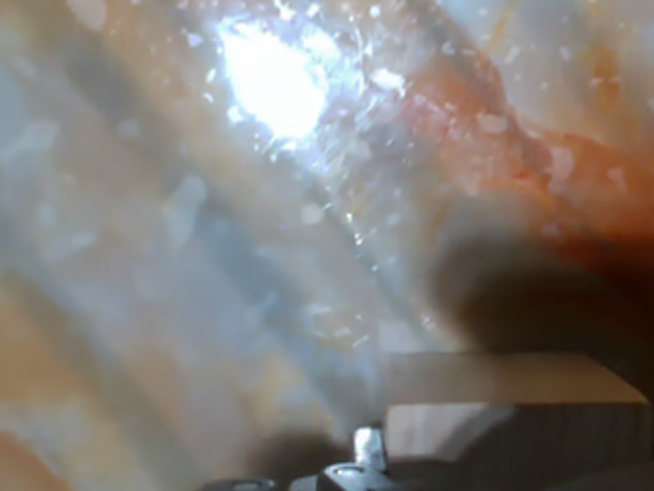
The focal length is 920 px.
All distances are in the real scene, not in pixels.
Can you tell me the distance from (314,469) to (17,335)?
79 millimetres

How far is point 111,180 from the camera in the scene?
0.725 ft

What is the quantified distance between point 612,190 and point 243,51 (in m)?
0.092

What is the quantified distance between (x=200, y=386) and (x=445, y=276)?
6.5cm

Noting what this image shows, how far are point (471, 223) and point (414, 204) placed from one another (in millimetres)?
14

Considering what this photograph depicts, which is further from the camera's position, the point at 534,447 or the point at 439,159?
the point at 439,159

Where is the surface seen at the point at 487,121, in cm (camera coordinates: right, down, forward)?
(3.8, -2.9, 21.5)

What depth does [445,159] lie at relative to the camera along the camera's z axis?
0.709 feet

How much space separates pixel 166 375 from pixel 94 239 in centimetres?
3.7

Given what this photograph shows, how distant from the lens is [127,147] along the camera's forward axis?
22.0cm

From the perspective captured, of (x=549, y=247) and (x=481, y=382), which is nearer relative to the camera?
(x=481, y=382)

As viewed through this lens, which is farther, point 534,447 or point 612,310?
point 612,310

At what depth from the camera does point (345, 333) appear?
0.726ft

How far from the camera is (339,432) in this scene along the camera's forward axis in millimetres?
224

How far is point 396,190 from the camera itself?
0.713ft

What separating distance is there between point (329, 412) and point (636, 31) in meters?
0.115

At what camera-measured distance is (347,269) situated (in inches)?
8.65

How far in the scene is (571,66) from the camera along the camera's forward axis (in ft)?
0.697

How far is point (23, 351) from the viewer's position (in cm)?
22.6

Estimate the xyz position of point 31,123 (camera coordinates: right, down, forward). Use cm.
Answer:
(-7.1, -2.9, 22.1)

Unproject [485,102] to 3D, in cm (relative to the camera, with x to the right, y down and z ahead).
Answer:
(3.7, -3.3, 21.4)
